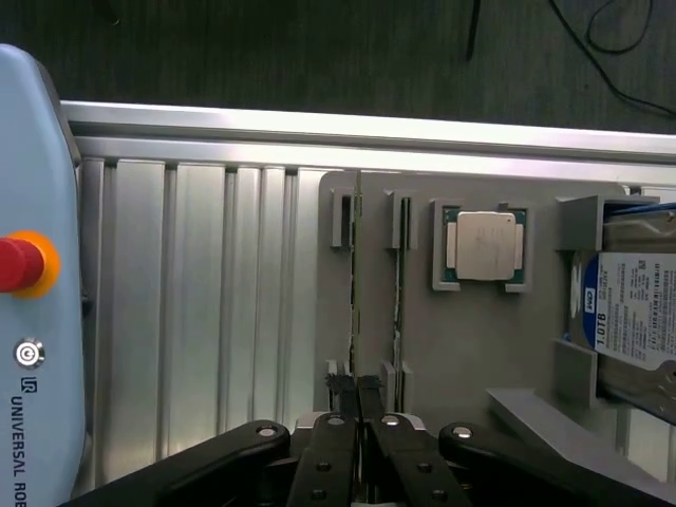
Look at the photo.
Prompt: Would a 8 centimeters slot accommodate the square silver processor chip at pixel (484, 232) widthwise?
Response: Yes

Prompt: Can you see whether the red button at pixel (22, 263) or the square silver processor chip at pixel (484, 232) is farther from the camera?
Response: The square silver processor chip

